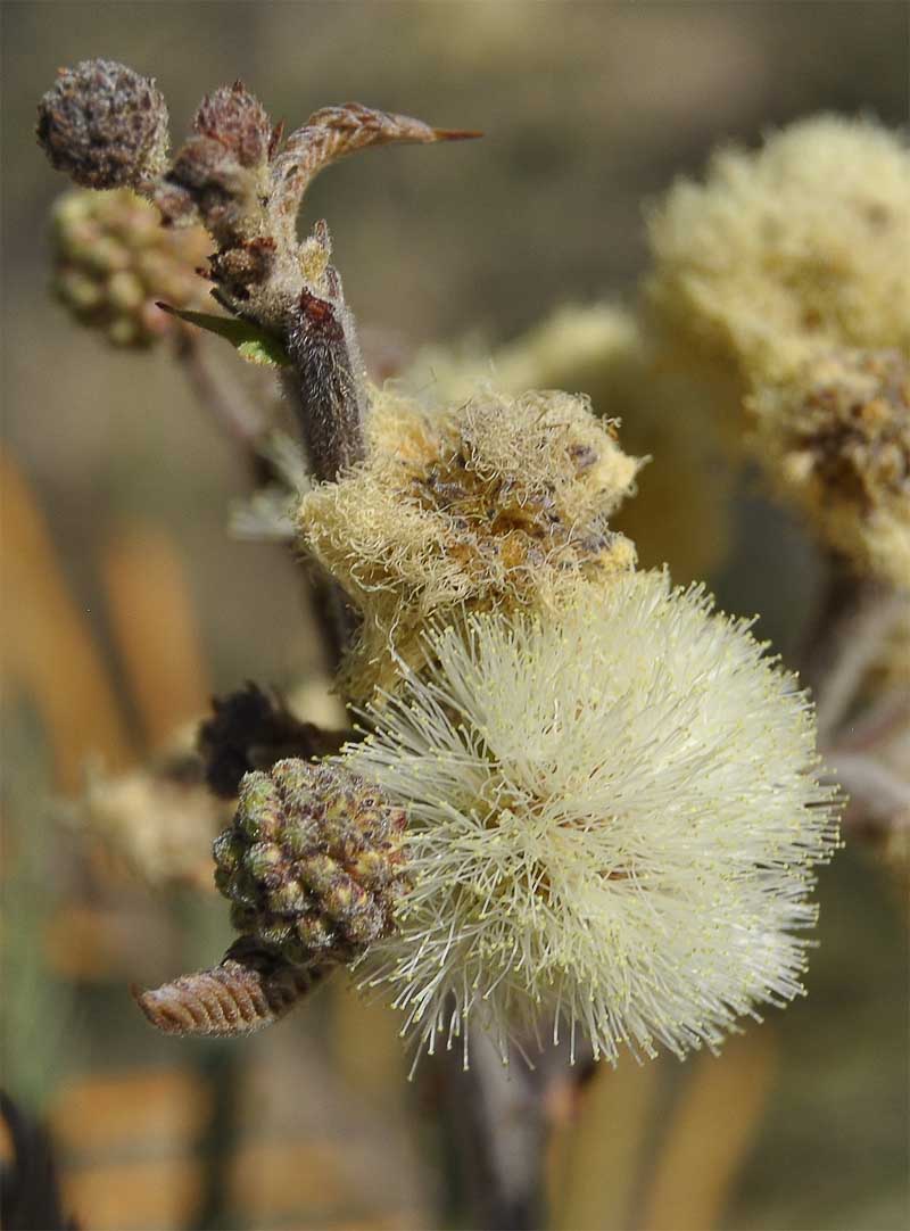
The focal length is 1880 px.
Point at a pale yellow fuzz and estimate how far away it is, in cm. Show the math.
Position in the image: (465, 515)
Edges: (338, 580), (615, 441)
Apparent span = sqrt((615 - 338)^2 + (580 - 441)^2) = 310 px
Real span ≈ 1.2 cm
Depth = focal length * real span / apparent span = 1880 * 1.2 / 310 = 7.3 cm
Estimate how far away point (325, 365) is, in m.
0.07
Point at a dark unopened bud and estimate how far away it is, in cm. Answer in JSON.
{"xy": [312, 861], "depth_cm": 6.8}
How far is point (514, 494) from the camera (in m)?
0.07
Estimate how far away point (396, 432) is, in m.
0.07
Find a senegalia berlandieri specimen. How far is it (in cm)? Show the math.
Position in the image: (601, 824)
Edges: (505, 1056), (694, 587)
Apparent span = sqrt((694 - 505)^2 + (1056 - 587)^2) = 506 px
Real span ≈ 2.0 cm
Depth = focal length * real span / apparent span = 1880 * 2.0 / 506 = 7.4 cm
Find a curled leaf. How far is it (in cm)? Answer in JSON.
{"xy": [342, 141], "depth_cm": 7.0}
